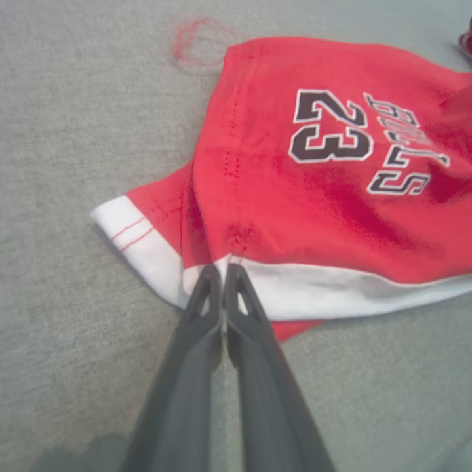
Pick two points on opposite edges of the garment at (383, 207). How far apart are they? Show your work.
Real span ≈ 13.8 cm
Opposite edges: (344, 43), (408, 307)
Span in the image = √((408 - 344)² + (307 - 43)²) = 272 px
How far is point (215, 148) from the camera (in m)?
0.138
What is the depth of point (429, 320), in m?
0.172
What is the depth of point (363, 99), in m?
0.148
